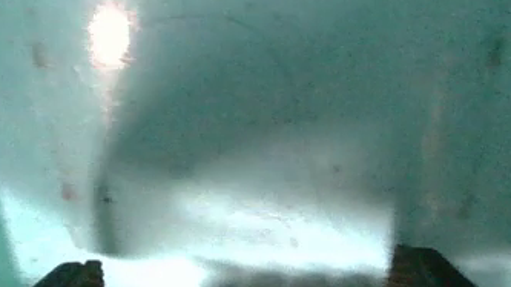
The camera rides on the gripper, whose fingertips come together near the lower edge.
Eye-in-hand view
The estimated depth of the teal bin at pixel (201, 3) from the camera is eight centimetres.
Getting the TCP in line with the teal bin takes zero centimetres to the left and four centimetres up.
